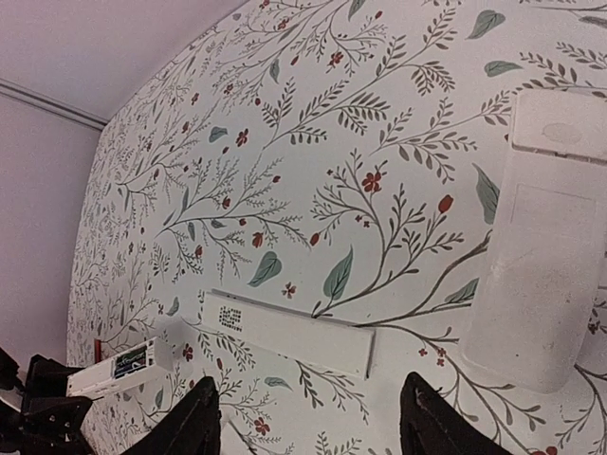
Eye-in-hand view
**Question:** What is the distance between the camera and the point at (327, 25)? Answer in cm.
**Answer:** 24.5 centimeters

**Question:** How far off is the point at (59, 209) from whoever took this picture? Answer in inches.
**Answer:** 25.5 inches

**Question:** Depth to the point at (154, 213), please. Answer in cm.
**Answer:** 36.3 centimeters

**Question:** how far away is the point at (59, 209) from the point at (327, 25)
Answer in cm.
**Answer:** 76.3 centimeters

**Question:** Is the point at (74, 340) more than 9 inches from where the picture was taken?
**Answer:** yep

